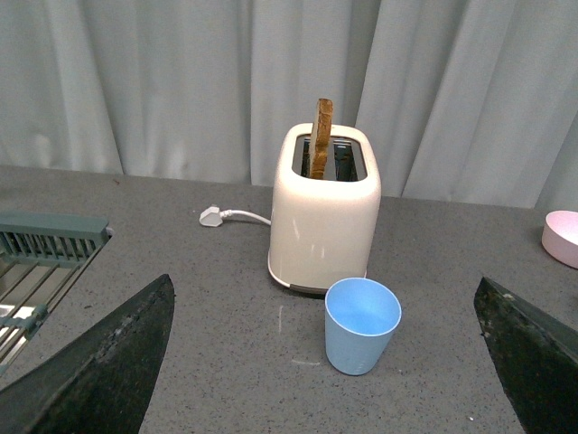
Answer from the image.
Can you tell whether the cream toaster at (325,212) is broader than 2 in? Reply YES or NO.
YES
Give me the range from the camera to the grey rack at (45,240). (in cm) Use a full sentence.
The distance from the camera to the grey rack at (45,240) is 59.5 cm.
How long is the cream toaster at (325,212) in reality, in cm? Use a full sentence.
The estimate for the length of the cream toaster at (325,212) is 24.2 cm.
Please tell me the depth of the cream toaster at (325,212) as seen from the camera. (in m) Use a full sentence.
In camera coordinates, the cream toaster at (325,212) has a depth of 0.408 m.
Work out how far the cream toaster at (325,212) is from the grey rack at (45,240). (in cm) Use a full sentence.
The Euclidean distance from the cream toaster at (325,212) to the grey rack at (45,240) measures 48.6 cm.
